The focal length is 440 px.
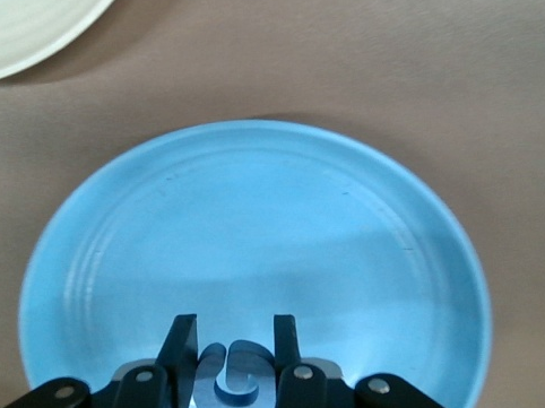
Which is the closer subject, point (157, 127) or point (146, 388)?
point (146, 388)

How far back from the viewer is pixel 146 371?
119 mm

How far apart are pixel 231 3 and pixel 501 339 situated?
20.2cm

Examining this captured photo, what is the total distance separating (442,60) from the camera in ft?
0.586

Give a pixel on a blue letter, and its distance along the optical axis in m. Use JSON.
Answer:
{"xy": [236, 375], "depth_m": 0.145}

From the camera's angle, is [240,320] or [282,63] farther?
[240,320]

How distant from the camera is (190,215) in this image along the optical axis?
192 mm

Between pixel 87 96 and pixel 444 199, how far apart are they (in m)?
0.163

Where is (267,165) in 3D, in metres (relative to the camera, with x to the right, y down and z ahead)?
(-0.002, -0.016, 0.182)

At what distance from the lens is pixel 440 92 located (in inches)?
7.20

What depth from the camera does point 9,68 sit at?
0.153 meters

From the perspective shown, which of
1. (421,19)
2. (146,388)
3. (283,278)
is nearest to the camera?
(146,388)

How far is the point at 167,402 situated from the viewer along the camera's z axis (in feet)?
0.387

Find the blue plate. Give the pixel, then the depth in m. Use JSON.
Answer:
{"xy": [271, 233], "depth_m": 0.195}

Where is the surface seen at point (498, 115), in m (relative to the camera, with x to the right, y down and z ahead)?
(0.096, -0.038, 0.186)

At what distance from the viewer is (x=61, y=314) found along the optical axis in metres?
0.194

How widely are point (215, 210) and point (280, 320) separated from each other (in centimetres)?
6.0

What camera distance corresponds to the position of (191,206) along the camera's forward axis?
190 mm

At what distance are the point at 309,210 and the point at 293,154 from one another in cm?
2.8
